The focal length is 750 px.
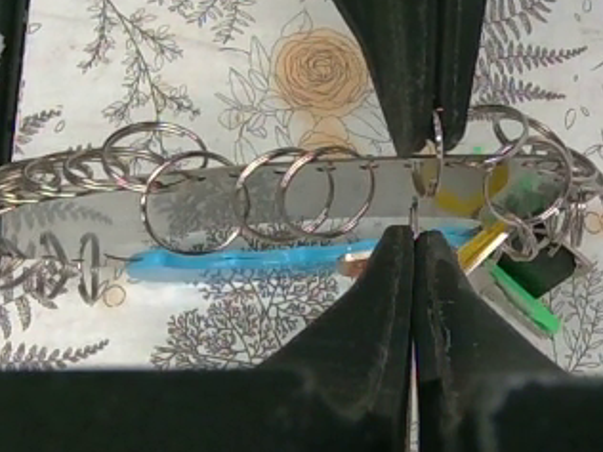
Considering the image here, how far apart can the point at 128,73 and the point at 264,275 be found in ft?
0.311

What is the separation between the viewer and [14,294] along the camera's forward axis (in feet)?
0.899

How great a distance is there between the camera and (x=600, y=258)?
0.946 ft

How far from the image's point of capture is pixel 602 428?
32 mm

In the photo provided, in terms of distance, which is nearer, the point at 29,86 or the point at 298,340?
the point at 298,340

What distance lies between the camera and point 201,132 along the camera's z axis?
293mm

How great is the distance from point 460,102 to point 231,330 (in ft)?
0.503

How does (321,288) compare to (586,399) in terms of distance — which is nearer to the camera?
(586,399)

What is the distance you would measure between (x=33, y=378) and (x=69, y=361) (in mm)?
243

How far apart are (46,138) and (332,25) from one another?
0.118 m

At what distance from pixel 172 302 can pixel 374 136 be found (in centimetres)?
9.8

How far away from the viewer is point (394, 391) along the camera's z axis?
0.247ft

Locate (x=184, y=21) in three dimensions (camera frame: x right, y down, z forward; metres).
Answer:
(-0.046, -0.082, 0.304)

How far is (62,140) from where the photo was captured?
11.35 inches

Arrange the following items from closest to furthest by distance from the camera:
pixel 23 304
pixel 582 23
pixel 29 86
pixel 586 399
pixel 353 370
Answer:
1. pixel 586 399
2. pixel 353 370
3. pixel 23 304
4. pixel 29 86
5. pixel 582 23

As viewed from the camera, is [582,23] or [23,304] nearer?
[23,304]

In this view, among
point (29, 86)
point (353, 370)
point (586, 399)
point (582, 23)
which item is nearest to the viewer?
point (586, 399)

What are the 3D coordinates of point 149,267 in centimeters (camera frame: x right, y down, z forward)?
(-5.2, 1.4, 27.7)

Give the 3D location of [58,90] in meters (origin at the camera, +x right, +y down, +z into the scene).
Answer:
(-0.090, -0.051, 0.294)

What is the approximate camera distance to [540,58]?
0.310 meters

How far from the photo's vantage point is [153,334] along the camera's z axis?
273 millimetres

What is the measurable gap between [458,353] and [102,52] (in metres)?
0.247

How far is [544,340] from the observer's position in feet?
0.915
